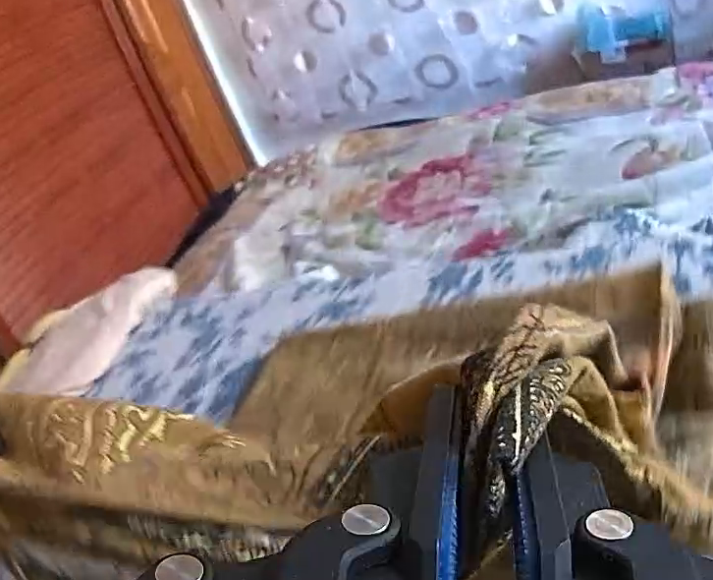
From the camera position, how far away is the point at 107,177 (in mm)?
1297

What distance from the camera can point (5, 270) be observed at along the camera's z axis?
104.8 centimetres

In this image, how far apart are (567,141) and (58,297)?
109.7cm

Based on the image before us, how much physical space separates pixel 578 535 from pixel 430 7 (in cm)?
213.0

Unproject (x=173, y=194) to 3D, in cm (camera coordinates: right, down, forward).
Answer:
(-47.2, -23.3, 148.2)

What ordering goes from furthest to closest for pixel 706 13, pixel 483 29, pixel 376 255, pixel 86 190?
pixel 483 29, pixel 706 13, pixel 86 190, pixel 376 255

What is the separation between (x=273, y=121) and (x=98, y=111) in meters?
1.240

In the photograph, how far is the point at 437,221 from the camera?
3.609 ft

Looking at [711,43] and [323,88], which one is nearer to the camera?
[711,43]

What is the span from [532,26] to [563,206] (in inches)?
48.44

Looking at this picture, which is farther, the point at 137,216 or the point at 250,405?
the point at 137,216

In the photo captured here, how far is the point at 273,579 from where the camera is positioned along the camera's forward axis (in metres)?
0.075

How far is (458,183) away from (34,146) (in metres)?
0.903

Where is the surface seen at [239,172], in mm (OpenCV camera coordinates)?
(-505, -482, 2497)

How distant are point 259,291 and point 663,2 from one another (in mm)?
1776

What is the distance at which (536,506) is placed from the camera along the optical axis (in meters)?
0.084

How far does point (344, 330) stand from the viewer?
1.366 ft

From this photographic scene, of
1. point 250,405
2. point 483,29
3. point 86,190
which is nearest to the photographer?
point 250,405

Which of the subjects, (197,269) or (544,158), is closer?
(544,158)

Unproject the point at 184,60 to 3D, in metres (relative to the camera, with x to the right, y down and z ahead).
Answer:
(-0.721, -0.888, 2.241)

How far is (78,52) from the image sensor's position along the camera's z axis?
122.5cm

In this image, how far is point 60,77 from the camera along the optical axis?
118.3 centimetres

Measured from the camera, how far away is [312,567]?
0.073 metres
